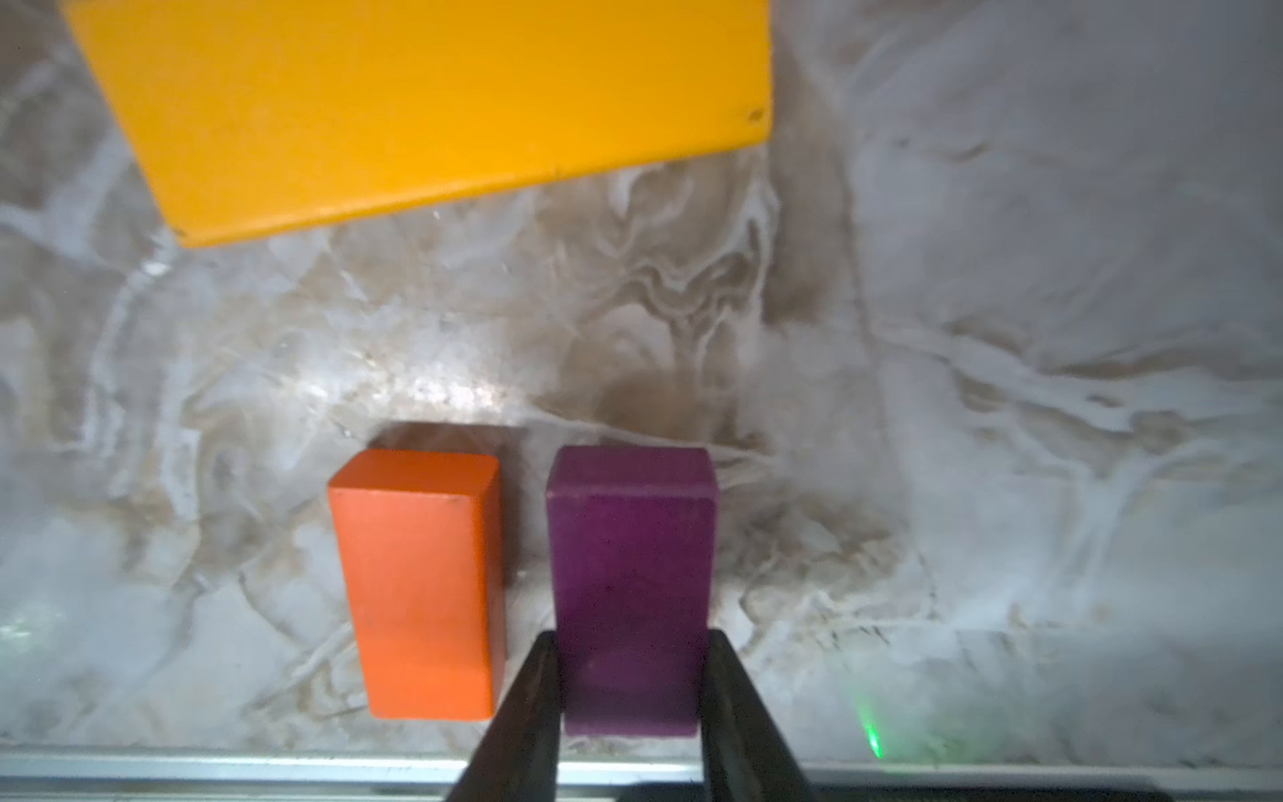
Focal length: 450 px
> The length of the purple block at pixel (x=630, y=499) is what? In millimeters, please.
57 mm
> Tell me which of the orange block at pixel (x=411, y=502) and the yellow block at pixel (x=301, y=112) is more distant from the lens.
the orange block
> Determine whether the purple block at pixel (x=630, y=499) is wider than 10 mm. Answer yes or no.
yes
